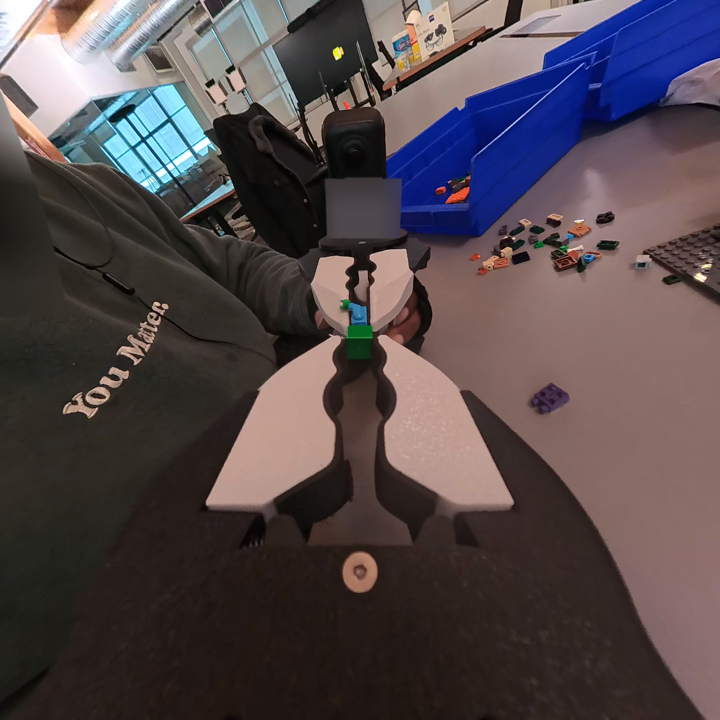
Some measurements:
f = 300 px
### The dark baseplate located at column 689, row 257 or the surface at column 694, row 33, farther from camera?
surface at column 694, row 33

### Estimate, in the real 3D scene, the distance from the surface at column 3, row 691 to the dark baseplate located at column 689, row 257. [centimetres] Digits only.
53.3

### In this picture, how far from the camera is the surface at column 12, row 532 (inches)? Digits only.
6.2

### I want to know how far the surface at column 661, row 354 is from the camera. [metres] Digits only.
0.215

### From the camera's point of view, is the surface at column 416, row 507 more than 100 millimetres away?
no

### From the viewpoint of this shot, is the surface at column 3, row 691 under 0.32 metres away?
yes

